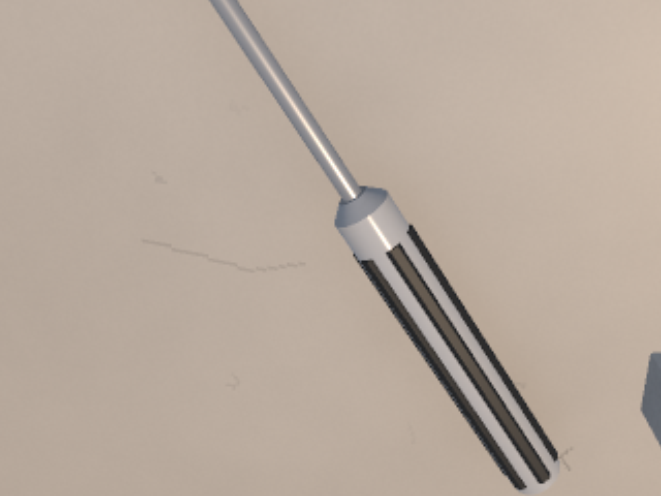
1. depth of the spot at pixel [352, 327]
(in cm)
14 centimeters
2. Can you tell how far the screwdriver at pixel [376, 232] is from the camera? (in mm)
114 millimeters
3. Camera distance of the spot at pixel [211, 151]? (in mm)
121 millimeters
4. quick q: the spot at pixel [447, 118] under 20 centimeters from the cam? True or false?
True
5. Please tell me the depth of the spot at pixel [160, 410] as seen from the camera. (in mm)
148 millimeters
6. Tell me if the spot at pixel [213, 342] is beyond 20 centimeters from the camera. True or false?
False
